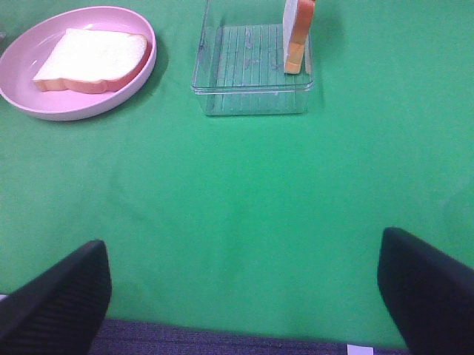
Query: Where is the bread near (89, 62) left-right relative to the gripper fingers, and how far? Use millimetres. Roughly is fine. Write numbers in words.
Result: one hundred seventy-four millimetres left
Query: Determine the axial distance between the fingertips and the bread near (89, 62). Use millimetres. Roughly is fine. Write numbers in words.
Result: three hundred seventy-nine millimetres
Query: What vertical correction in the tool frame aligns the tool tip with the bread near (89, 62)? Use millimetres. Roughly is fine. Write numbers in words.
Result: twenty-six millimetres up
